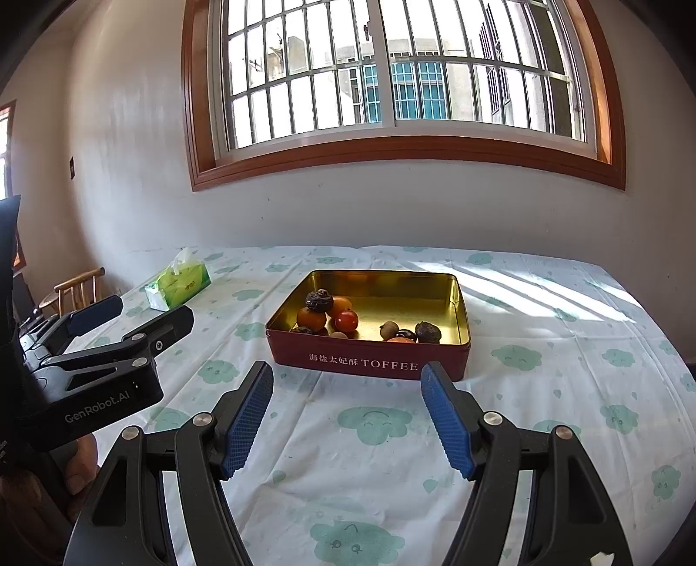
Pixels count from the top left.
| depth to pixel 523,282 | 441 millimeters |
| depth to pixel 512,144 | 515 millimeters |
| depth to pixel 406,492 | 168 millimeters |
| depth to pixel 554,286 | 416 millimeters |
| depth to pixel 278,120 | 891 millimeters |
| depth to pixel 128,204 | 1089 millimeters |
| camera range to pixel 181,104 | 730 millimeters |
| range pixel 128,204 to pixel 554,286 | 1869 millimeters |
